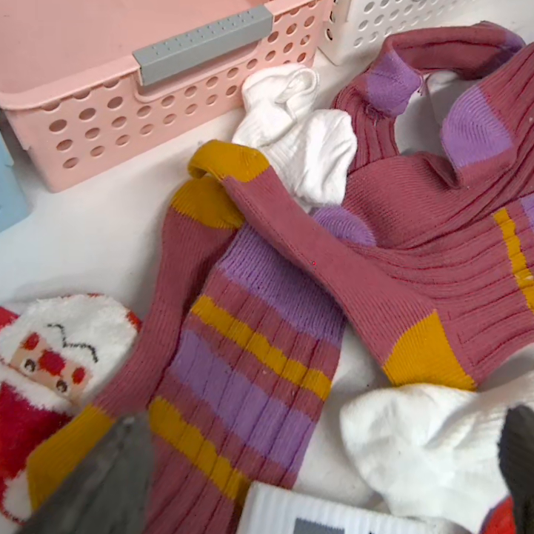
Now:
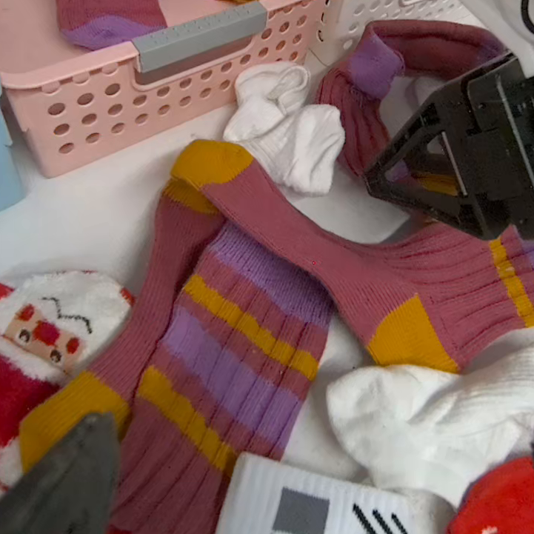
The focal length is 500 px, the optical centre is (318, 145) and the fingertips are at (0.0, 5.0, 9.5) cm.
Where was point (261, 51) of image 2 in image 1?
[268, 54]
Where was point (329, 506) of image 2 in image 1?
out of view
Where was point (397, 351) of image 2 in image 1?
[413, 370]
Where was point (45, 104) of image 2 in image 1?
[46, 122]
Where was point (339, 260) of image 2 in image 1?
[355, 272]
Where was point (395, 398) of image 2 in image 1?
[411, 422]
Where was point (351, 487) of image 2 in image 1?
[366, 515]
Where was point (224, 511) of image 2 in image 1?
out of view
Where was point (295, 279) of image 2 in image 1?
[306, 294]
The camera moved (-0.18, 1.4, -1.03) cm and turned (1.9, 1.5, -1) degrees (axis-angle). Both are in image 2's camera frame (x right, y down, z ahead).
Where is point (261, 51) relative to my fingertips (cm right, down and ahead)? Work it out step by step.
In image 1: (268, 54)
Lens distortion: small
Without the rotation = (268, 54) rotated by (-1.9, -1.5, 1) degrees = (257, 70)
Shift in y = 70 - 51 = 19 px
Pixels from centre = 70 - 145 = -75 px
Depth = (focal length * move down - pixels from centre * move ahead) / shift = (500 * 1.4 - (-75) * (-1.03)) / 19 = (700 - 77.25) / 19 = 622.75 / 19 = 32.8 cm
Right of the camera ~ -3.8 cm
Down from the camera ~ -5.8 cm
Offset = (right, down, depth) - fingertips = (-3.8, -5.8, 32.8) - (0.0, 5.0, 9.5) = (-3.8, -10.8, 23.3) cm
Between the fingers? no
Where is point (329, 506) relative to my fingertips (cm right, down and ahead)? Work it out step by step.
In image 1: out of view, so can't triangulate
Depth ~ 20.8 cm
Right of the camera ~ 0.5 cm
Down from the camera ~ 14.1 cm
Offset = (right, down, depth) - fingertips = (0.5, 14.1, 20.8) - (0.0, 5.0, 9.5) = (0.5, 9.1, 11.3) cm
Between the fingers? no
